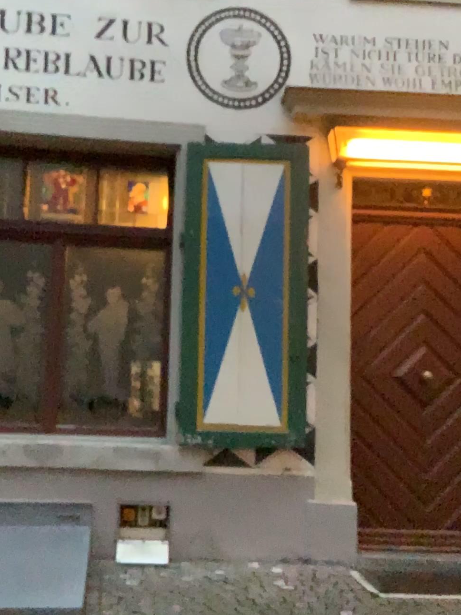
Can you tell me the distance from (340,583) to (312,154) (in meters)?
2.60

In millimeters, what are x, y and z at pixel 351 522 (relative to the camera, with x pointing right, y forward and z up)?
(745, 4743, -1326)

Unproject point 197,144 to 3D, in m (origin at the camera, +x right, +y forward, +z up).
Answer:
(-0.21, 4.90, 1.05)

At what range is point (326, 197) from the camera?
16.3 feet

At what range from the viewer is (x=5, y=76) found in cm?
490

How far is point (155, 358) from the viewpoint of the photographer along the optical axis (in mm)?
4960

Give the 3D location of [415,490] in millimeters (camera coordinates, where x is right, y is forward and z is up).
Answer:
(1186, 4945, -1173)

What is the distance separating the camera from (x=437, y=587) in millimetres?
4150

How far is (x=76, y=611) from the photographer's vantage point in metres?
3.65

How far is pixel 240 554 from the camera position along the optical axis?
4.60 metres

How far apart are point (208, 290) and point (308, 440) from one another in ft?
3.69

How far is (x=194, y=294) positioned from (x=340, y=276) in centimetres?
97

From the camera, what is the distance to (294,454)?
4749 mm

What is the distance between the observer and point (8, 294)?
491 cm

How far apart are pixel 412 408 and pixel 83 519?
2193 mm

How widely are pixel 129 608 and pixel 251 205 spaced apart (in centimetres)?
247

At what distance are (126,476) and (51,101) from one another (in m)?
2.40

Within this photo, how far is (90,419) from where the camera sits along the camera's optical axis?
15.9ft
